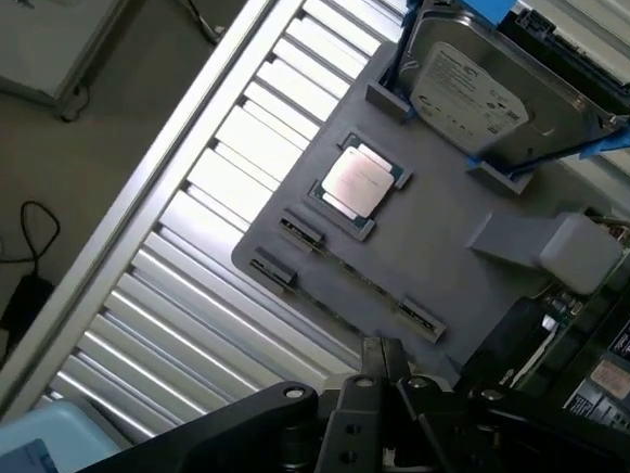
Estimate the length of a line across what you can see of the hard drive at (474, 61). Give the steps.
True span ~ 9.7 cm
Endpoints: (417, 18), (581, 143)
Span in the image = sqrt((581 - 417)**2 + (143 - 18)**2) = 206 px
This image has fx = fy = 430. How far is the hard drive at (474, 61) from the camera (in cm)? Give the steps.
Distance = focal length * true span / span in the image = 430 * 9.7 / 206 = 20.2 cm
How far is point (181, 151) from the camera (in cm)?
33.4
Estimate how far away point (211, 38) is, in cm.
74.4
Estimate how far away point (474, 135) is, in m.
0.274
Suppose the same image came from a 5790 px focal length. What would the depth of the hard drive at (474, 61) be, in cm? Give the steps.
Distance = focal length * true span / span in the image = 5790 * 9.7 / 206 = 272.6 cm
